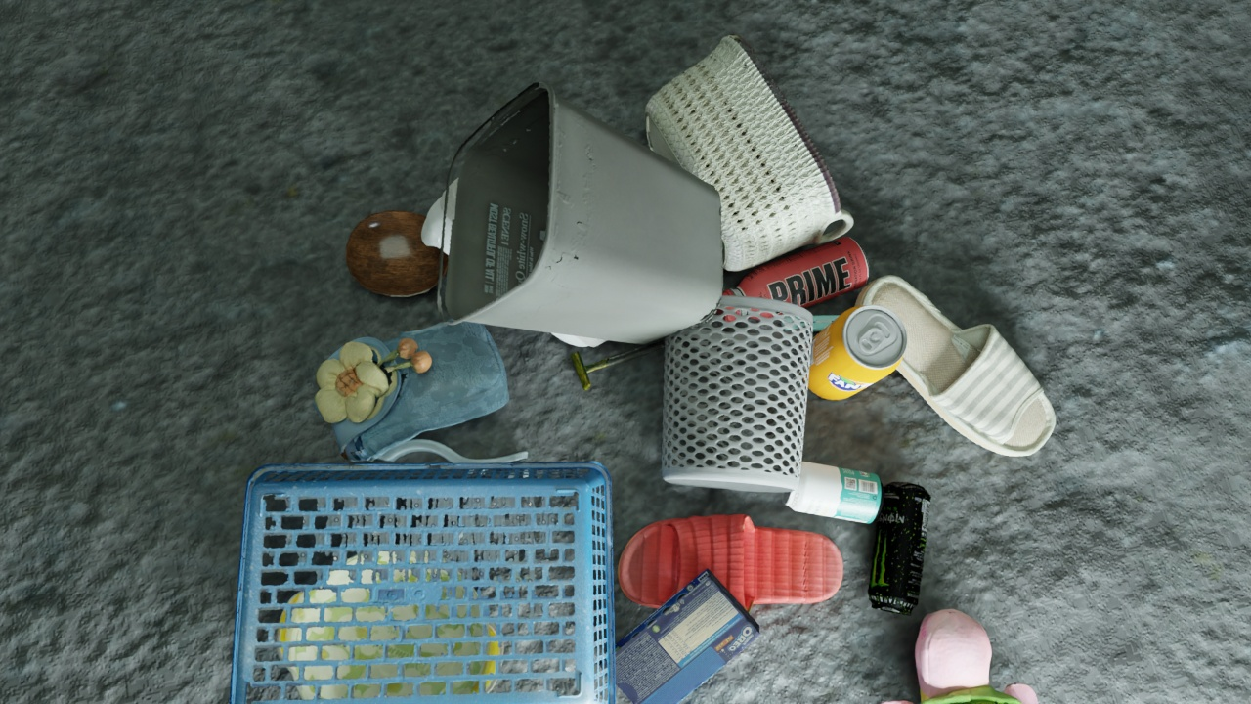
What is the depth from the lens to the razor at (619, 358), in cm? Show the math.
Edges: (570, 357), (662, 344)
True size across the line of sight ≈ 10.5 cm
Size in the image = sqrt((662 - 570)^2 + (357 - 344)^2) = 93 px
Focal length ≈ 900 px
Depth = focal length * true size / size in the image = 900 * 10.5 / 93 = 101.6 cm
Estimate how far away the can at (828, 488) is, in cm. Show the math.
Edges: (791, 491), (880, 506)
True size across the line of sight ≈ 9.9 cm
Size in the image = sqrt((880 - 791)^2 + (506 - 491)^2) = 90 px
Depth = focal length * true size / size in the image = 900 * 9.9 / 90 = 99.0 cm
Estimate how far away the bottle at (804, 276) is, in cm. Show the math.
Edges: (725, 295), (859, 244)
True size across the line of sight ≈ 16.4 cm
Size in the image = sqrt((859 - 725)^2 + (295 - 244)^2) = 143 px
Depth = focal length * true size / size in the image = 900 * 16.4 / 143 = 103.2 cm
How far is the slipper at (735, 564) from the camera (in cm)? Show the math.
Edges: (619, 561), (842, 561)
True size across the line of sight ≈ 23.6 cm
Size in the image = 842 - 619 = 223 px
Depth = focal length * true size / size in the image = 900 * 23.6 / 223 = 95.2 cm
